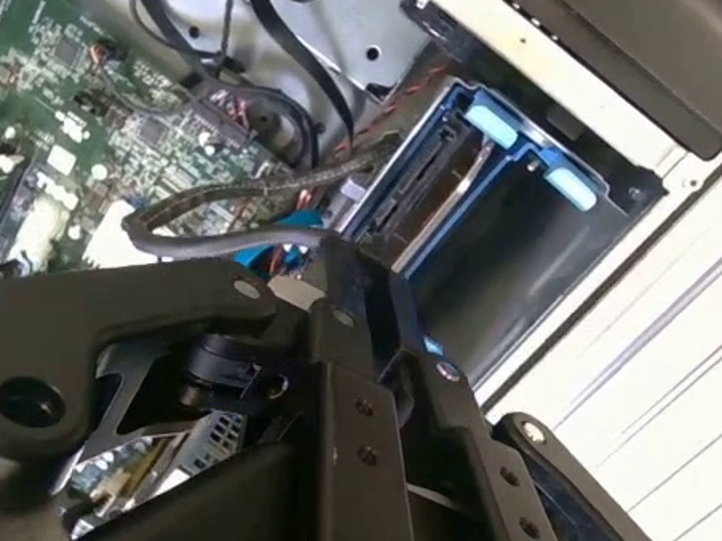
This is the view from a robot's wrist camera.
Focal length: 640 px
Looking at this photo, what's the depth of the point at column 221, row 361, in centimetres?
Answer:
10.5cm.
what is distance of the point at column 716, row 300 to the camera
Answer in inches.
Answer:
13.9in.
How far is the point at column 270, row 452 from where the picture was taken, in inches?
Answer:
3.4in.
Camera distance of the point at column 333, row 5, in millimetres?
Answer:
242mm.
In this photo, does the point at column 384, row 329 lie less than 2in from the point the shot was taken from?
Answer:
No.
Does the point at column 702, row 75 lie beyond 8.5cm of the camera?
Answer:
Yes.
